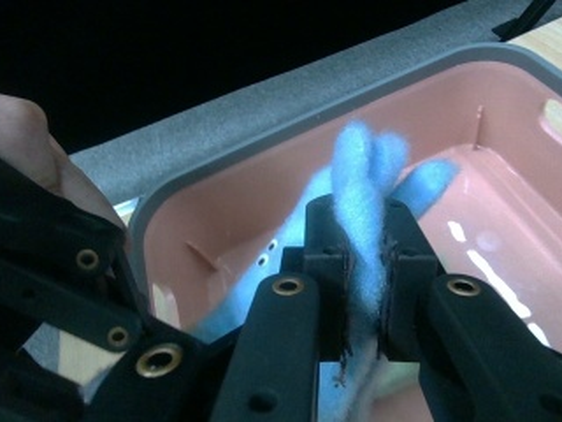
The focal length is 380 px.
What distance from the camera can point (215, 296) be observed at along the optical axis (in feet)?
0.932

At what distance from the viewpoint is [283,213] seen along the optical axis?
294 millimetres

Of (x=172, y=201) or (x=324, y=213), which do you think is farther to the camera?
(x=172, y=201)

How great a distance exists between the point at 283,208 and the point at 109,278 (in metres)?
0.190

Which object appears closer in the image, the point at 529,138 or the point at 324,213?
the point at 324,213

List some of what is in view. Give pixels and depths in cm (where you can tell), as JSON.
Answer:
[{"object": "plush toy", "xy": [364, 176]}, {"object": "pink bin", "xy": [559, 220], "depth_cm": 23.9}]

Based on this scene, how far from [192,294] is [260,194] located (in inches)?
3.24

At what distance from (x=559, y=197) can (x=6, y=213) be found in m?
0.285

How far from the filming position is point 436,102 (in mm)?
258

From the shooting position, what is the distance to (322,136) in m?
0.252

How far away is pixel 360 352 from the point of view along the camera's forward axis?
0.276 ft

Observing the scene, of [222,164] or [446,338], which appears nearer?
[446,338]

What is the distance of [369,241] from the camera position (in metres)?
0.087

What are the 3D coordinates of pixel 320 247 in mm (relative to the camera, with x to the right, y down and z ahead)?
(9, 8, 81)

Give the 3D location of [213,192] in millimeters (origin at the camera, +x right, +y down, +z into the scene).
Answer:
(-44, -12, 259)

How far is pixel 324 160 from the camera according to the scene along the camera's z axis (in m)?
0.267

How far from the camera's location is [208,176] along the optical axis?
0.250 m

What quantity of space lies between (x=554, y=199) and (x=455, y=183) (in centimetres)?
6.5
